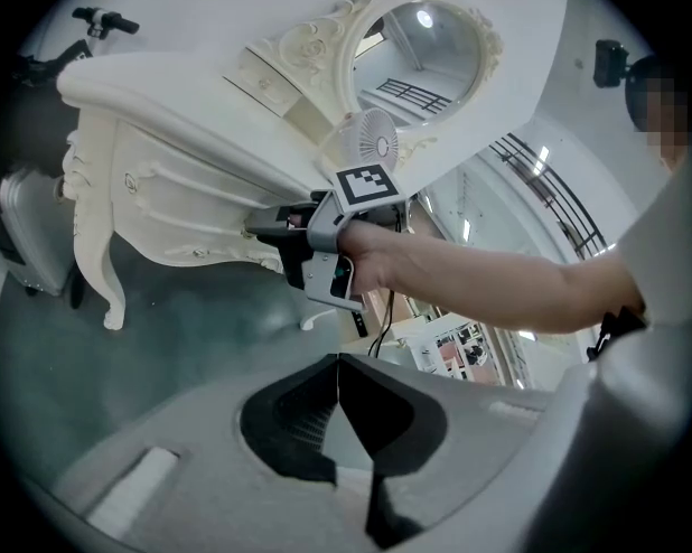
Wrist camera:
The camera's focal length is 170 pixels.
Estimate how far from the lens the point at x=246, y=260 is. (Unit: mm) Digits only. 306
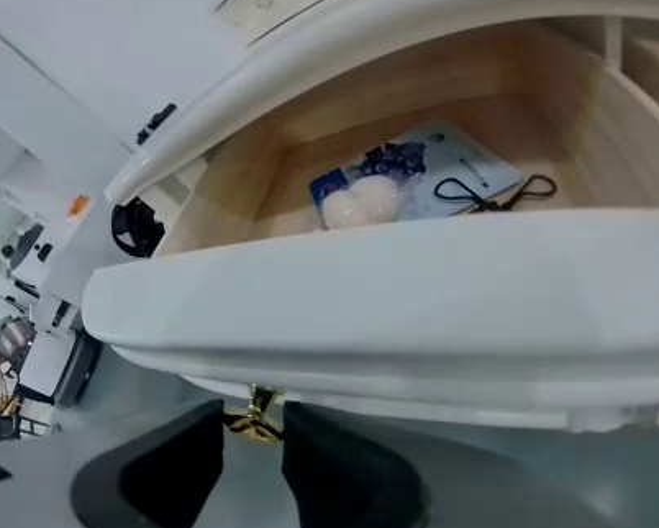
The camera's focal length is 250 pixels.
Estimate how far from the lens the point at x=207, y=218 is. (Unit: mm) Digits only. 217
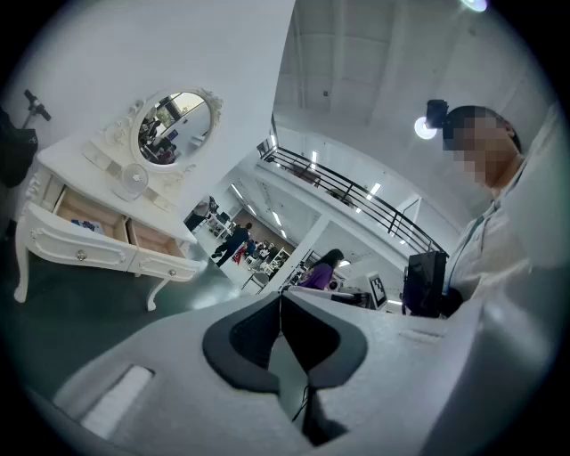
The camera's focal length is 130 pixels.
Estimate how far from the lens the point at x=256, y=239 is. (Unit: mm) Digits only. 5457
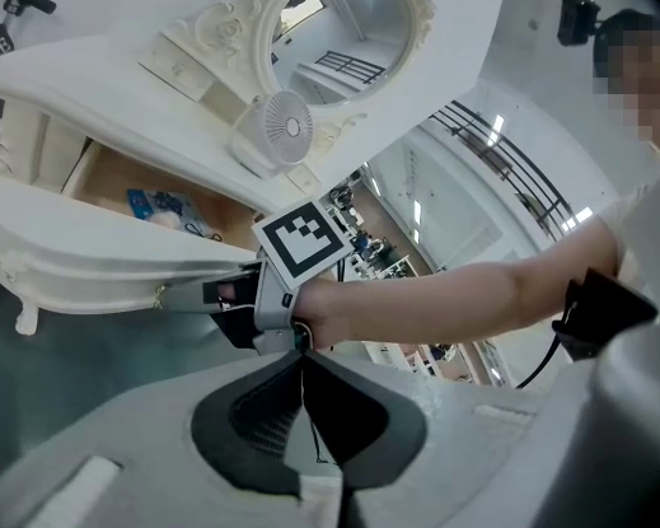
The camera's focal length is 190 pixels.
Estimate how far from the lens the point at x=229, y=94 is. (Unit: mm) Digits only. 333
